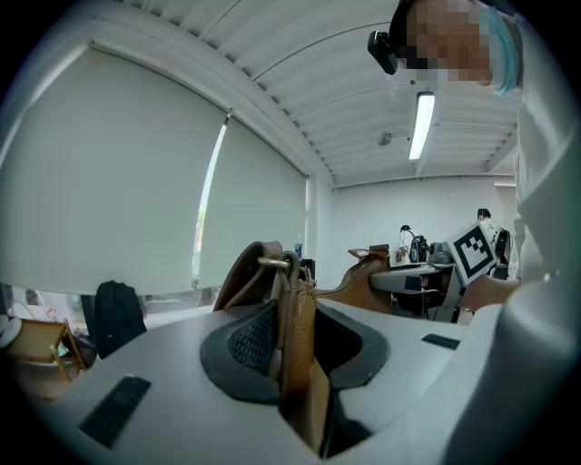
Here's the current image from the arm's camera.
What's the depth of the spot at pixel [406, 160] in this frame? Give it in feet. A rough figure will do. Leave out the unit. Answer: 7
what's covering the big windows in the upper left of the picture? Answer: pale roller blinds
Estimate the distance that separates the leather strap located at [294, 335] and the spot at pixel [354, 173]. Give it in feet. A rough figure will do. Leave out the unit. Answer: 12
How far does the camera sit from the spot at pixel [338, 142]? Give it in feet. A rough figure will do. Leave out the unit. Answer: 7
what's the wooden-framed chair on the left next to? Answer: a black backpack
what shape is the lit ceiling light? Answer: it's a long, thin rectangle.
